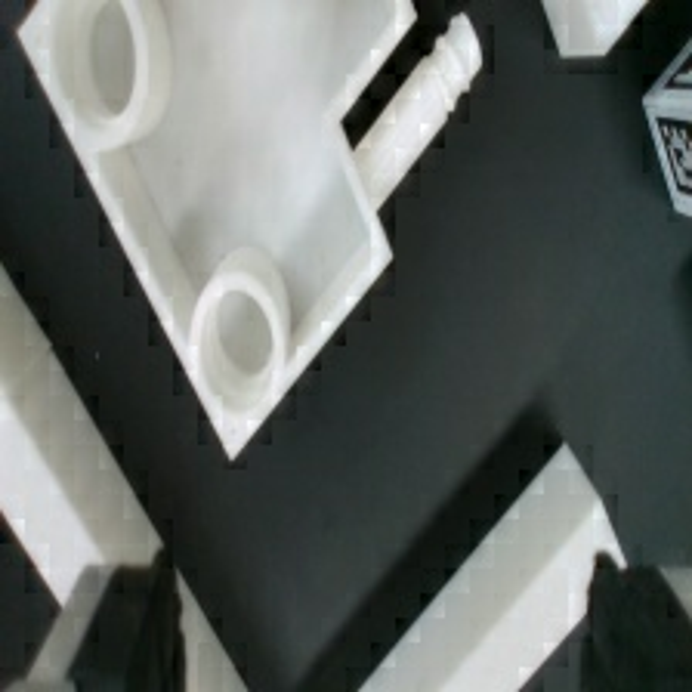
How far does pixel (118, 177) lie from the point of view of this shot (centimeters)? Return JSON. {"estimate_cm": 16.8}
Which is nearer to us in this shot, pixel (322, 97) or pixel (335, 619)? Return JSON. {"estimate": "pixel (322, 97)"}
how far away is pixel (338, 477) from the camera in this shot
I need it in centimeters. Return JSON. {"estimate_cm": 20.8}
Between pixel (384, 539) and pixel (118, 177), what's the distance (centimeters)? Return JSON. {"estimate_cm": 13.2}
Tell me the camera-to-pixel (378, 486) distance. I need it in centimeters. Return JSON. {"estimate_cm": 21.0}
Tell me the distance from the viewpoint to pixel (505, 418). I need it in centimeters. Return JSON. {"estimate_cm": 20.6}
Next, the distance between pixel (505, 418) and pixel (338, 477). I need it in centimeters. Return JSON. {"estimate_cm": 7.2}
